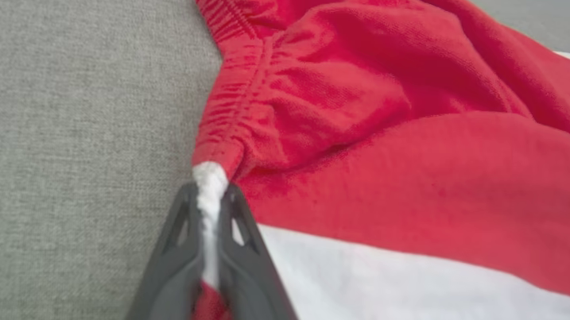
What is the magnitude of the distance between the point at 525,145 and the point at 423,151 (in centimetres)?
3.6

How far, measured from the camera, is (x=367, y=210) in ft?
0.43

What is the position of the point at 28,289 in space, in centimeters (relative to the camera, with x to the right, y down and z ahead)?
(-7.2, 3.7, 9.8)

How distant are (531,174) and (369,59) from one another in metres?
0.07

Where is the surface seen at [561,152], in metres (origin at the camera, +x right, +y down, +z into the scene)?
(0.094, -0.002, 0.147)

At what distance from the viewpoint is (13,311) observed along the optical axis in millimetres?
94

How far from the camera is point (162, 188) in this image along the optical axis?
130mm

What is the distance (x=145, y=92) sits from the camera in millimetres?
151

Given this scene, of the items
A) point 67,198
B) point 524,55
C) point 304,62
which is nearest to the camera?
point 67,198

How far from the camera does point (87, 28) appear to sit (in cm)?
16.0

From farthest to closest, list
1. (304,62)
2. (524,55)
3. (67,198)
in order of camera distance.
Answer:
(524,55), (304,62), (67,198)

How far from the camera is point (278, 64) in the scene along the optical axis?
0.13m

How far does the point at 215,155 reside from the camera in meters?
0.11

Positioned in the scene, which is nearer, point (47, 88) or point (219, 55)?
point (47, 88)

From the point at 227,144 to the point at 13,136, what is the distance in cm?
7.7

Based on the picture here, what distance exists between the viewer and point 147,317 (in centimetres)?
6.3

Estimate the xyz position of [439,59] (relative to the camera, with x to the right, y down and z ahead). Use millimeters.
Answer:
(54, -35, 147)

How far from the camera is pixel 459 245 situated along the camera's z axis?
0.443 feet

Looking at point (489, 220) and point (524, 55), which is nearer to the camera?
point (489, 220)

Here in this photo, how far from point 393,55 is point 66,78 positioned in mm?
123

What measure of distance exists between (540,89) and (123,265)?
177 millimetres

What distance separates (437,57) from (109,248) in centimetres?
12.9

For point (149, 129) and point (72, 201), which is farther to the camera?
point (149, 129)
